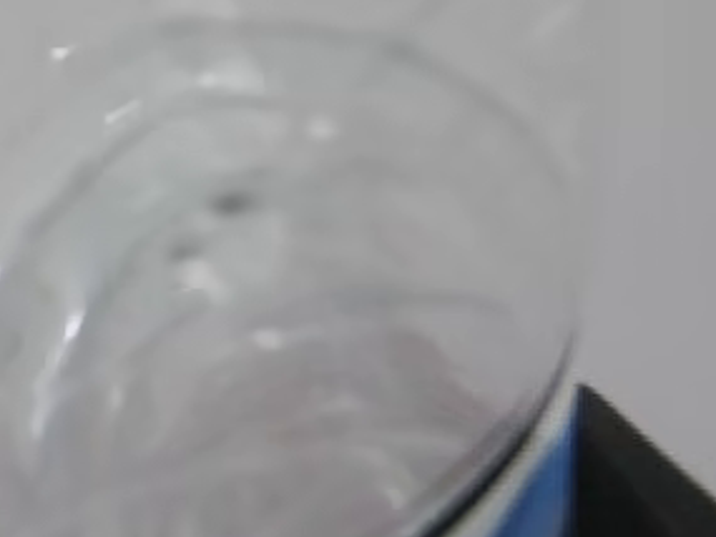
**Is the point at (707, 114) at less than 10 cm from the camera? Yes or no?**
no

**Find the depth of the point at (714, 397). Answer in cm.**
around 34.1 cm

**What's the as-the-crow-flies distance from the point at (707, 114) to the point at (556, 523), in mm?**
around 254 mm

